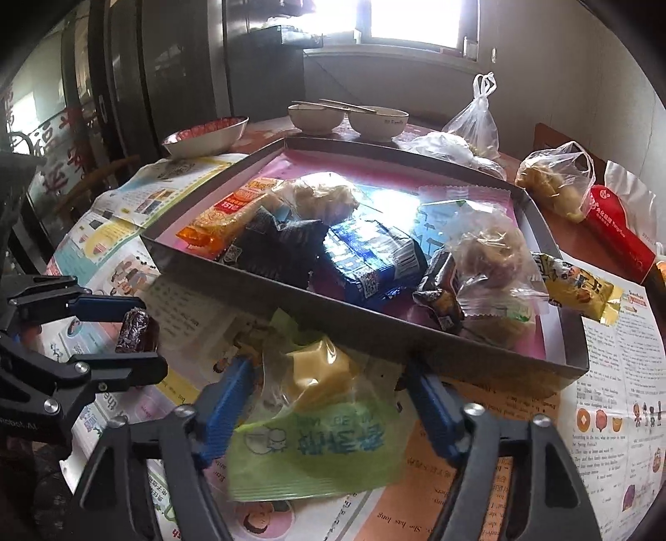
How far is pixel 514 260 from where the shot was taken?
0.314 ft

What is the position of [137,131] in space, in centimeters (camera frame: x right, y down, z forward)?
(-97.9, -81.0, 82.2)

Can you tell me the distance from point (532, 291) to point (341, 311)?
94 millimetres

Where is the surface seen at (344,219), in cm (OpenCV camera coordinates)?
(1.0, -5.1, 17.5)

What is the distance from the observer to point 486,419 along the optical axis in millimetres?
64

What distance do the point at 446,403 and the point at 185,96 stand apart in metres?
1.115

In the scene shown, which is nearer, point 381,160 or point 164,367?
point 164,367

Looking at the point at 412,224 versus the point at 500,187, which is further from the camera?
the point at 500,187

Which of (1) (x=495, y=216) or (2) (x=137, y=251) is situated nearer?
(1) (x=495, y=216)

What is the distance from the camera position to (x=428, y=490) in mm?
85

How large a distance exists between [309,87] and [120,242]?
1299mm

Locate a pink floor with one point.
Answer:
[392,313]

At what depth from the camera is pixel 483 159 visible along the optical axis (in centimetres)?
25.0

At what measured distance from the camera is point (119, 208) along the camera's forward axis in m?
0.260

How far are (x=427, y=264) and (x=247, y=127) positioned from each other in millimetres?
621

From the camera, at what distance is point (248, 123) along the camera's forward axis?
0.819m

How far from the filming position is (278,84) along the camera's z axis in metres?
0.842

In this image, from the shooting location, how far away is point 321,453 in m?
0.089
